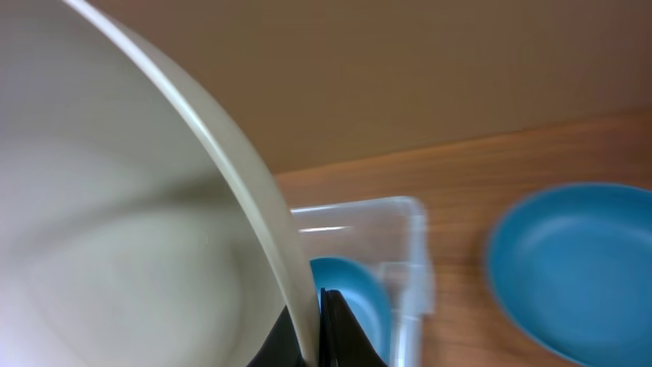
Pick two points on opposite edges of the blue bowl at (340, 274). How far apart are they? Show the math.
Real size ≈ 12.9 cm
Edges: (319, 258), (390, 331)
Apparent size = √((390 - 319)² + (331 - 258)²) = 102 px
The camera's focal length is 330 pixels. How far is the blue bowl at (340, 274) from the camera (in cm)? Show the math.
Depth = focal length · real size / apparent size = 330 · 12.9 / 102 = 41.7 cm
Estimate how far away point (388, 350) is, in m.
0.376
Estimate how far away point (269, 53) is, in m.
0.511
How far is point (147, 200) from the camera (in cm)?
15.1
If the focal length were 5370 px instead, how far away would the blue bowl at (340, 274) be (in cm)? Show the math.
Depth = focal length · real size / apparent size = 5370 · 12.9 / 102 = 679.1 cm
